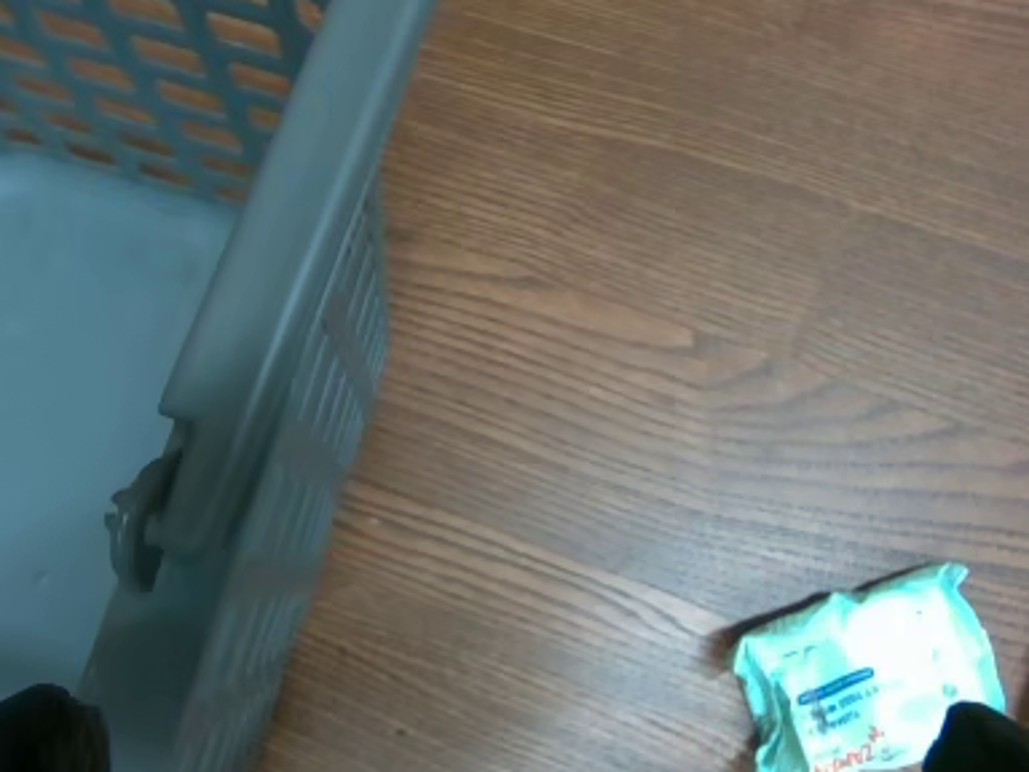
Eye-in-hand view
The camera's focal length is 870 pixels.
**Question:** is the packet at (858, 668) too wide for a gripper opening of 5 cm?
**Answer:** yes

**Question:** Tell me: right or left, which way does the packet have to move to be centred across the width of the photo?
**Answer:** left

